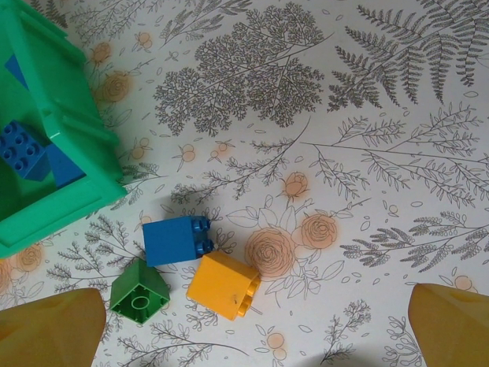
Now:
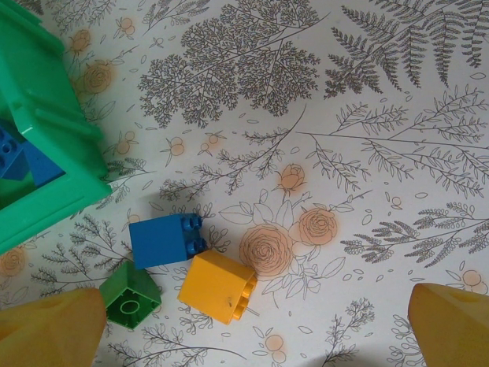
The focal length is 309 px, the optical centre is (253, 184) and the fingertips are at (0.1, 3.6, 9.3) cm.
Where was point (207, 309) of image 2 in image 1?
[213, 307]
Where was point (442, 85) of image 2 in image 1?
[437, 102]
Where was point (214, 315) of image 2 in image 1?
[219, 312]
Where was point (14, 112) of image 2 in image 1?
[44, 118]
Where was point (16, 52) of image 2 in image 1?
[45, 64]
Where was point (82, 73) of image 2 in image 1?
[101, 83]
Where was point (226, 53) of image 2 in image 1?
[236, 67]
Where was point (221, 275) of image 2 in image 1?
[227, 274]
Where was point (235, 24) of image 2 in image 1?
[246, 40]
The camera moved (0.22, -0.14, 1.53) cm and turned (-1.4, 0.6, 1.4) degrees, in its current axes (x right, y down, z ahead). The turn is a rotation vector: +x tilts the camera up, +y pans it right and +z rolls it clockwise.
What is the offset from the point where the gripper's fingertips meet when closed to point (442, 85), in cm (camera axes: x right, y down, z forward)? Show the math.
In image 1: (437, 102)
Lens distortion: small
Without the rotation = (437, 102) rotated by (1.4, -0.6, -1.4) degrees = (432, 90)
Shift in x = 432 - 442 = -10 px
Pixels from centre = 432 - 253 = 179 px
Depth = (focal length × move right - pixels from centre × move ahead) / shift = (309 × 0.22 - 179 × 1.53) / (-10) = (67.98 - 273.87) / (-10) = -205.89 / (-10) = 20.6 cm
Right of the camera ≈ 12.8 cm
Down from the camera ≈ -6.7 cm
Offset = (right, down, depth) - fingertips = (12.8, -6.7, 20.6) - (0.1, 3.6, 9.3) = (12.7, -10.3, 11.3) cm
Is that point where the fingertips would close? no
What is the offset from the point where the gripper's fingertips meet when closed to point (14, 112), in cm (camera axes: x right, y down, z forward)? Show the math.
In image 1: (44, 118)
Lens distortion: small
Without the rotation = (44, 118) rotated by (1.4, -0.6, -1.4) degrees = (36, 115)
Shift in x = 36 - 14 = 22 px
Pixels from centre = 36 - 253 = -217 px
Depth = (focal length × move right - pixels from centre × move ahead) / shift = (309 × 0.22 - (-217) × 1.53) / 22 = (67.98 - (-332.01)) / 22 = 399.99 / 22 = 18.2 cm
Right of the camera ≈ -14.3 cm
Down from the camera ≈ -4.3 cm
Offset = (right, down, depth) - fingertips = (-14.3, -4.3, 18.2) - (0.1, 3.6, 9.3) = (-14.4, -7.9, 8.9) cm
Is that point where the fingertips would close? no
